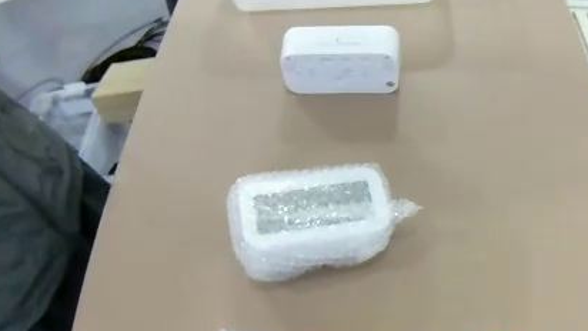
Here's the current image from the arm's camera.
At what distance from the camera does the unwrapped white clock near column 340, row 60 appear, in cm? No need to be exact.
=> 56 cm.
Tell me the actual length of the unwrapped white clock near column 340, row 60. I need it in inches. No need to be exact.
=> around 5 in
